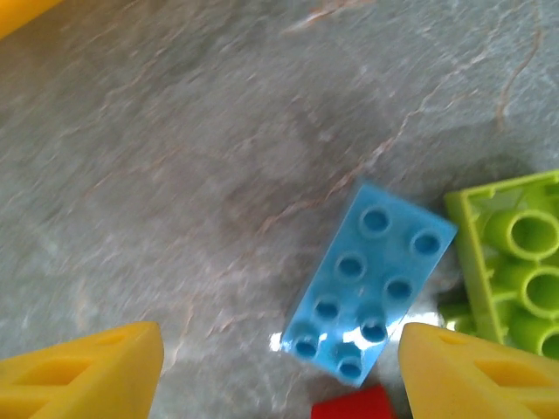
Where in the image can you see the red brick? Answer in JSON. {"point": [354, 406]}
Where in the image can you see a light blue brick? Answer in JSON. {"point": [371, 279]}
